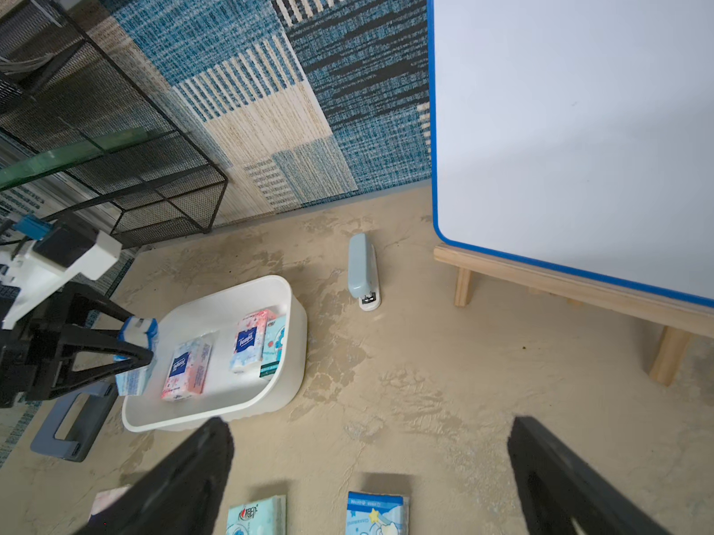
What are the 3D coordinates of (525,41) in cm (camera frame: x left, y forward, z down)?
(-11.2, 19.3, -14.0)

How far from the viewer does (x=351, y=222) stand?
20.56 inches

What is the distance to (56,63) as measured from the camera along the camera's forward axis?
39.8 centimetres

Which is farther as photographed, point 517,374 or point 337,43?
point 337,43

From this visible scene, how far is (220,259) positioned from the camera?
0.626 metres

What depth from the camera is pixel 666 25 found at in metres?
0.152

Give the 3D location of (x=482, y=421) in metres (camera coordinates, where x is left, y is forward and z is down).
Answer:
(-0.122, 0.288, 0.139)

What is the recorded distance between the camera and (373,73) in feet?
1.381

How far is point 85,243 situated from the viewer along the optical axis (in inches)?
10.32

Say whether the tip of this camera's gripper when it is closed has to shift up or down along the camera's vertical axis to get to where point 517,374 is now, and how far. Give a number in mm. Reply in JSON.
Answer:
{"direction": "down", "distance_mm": 51}

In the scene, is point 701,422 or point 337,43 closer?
point 701,422

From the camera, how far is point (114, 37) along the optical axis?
1.434 ft

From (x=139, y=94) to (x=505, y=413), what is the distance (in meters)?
0.666

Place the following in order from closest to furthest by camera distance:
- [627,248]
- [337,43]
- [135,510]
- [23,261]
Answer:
[135,510], [627,248], [23,261], [337,43]

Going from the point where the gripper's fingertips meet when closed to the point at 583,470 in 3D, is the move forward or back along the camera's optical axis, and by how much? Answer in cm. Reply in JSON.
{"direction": "back", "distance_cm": 2.7}

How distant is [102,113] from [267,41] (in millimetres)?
341

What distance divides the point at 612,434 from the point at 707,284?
13.3 cm

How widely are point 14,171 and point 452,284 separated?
61.5 centimetres

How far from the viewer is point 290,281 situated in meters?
0.504

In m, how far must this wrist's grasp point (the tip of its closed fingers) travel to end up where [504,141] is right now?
0.225

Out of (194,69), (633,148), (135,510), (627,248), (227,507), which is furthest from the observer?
(194,69)

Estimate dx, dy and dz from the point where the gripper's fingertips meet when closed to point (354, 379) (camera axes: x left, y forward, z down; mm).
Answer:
(8, 271, 76)

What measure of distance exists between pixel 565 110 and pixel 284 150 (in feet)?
1.467

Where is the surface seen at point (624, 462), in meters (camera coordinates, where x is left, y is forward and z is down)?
(-0.215, 0.233, 0.146)

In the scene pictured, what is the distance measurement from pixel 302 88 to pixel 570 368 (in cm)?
47.8

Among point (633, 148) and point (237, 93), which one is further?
point (237, 93)

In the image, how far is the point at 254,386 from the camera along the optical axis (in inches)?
16.41
